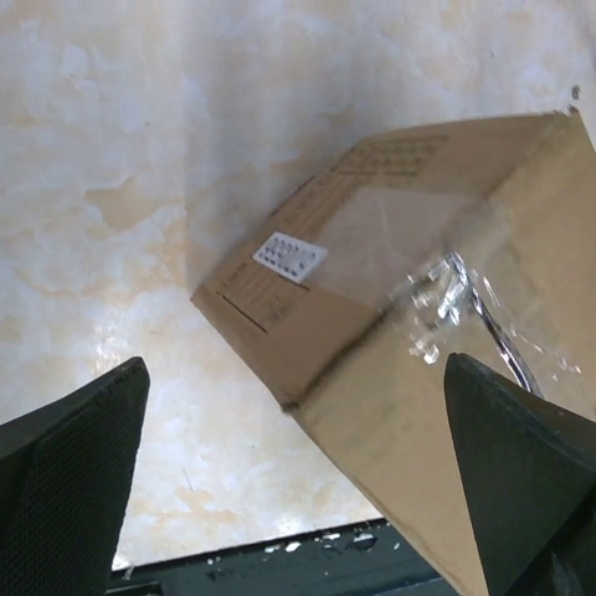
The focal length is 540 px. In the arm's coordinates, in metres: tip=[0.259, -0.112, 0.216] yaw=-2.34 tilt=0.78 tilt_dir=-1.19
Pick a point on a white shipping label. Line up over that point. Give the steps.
White shipping label: at (288, 255)
Where the gripper would land: (179, 278)
Offset right in the picture ≈ 0.034 m
Offset up in the picture ≈ 0.022 m
Picture right, in the arm's axes = (cos(yaw), sin(yaw)) = (cos(-2.34), sin(-2.34)) = (-0.696, -0.718)
Picture up, in the arm's axes = (-sin(yaw), cos(yaw)) = (0.718, -0.696)
Move = offset right × picture right + offset up × picture up = 0.034 × (-0.696, -0.718) + 0.022 × (0.718, -0.696) = (-0.008, -0.040) m
Target = tip + move = (0.259, -0.112) + (-0.008, -0.040) = (0.251, -0.152) m
Length of the move = √((-0.008)² + (-0.040)²) = 0.041 m
Lined up to begin with (within 0.02 m)? 0.041 ≥ 0.02, so no
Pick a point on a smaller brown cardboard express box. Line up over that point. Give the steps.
Smaller brown cardboard express box: at (486, 191)
Where the gripper would land: (179, 278)
Offset right in the picture ≈ 0.075 m
Offset up in the picture ≈ 0.049 m
Picture right, in the arm's axes = (cos(yaw), sin(yaw)) = (cos(-2.34), sin(-2.34)) = (-0.696, -0.718)
Picture up, in the arm's axes = (-sin(yaw), cos(yaw)) = (0.718, -0.696)
Move = offset right × picture right + offset up × picture up = 0.075 × (-0.696, -0.718) + 0.049 × (0.718, -0.696) = (-0.017, -0.088) m
Target = tip + move = (0.259, -0.112) + (-0.017, -0.088) = (0.242, -0.200) m
Length of the move = √((-0.017)² + (-0.088)²) = 0.090 m
Lined up to begin with (within 0.02 m)? 0.090 ≥ 0.02, so no
